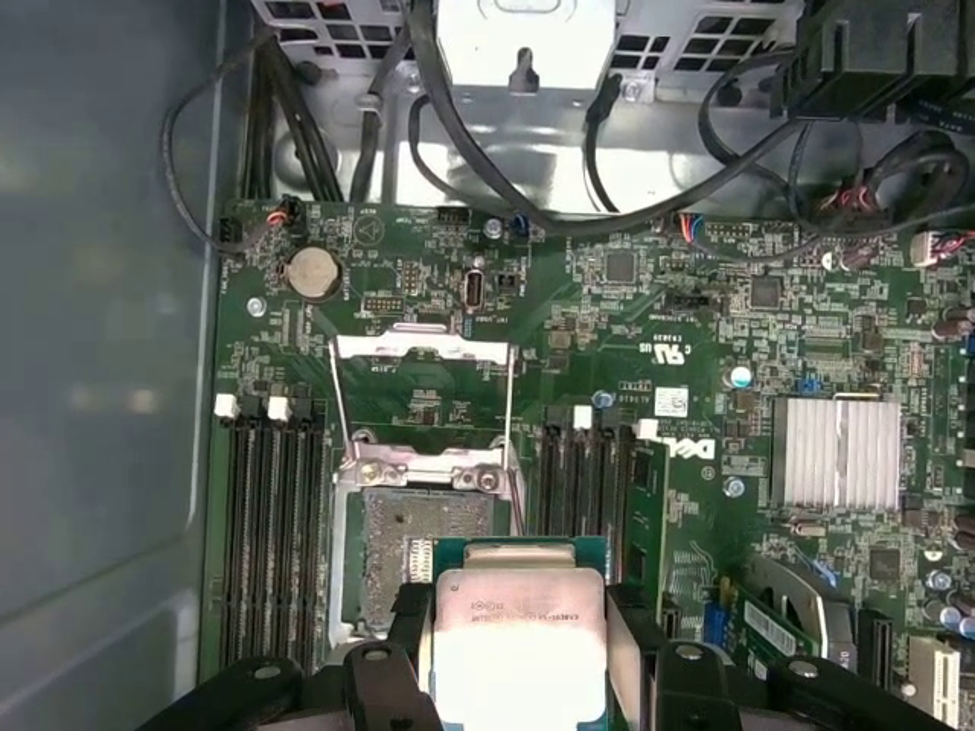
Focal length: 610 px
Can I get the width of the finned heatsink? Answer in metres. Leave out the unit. 0.047
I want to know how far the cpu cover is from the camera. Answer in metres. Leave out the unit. 0.243
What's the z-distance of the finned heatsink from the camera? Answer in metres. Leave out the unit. 0.227
